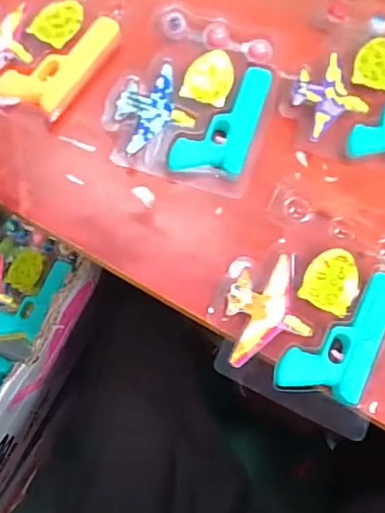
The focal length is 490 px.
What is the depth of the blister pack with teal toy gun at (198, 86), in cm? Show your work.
Edges: (217, 20), (162, 175)
Actual size ~ 14.4 cm
Size in the image = sqrt((217 - 162)**2 + (175 - 20)**2) = 164 px
Depth = focal length * actual size / size in the image = 490 * 14.4 / 164 = 43.0 cm
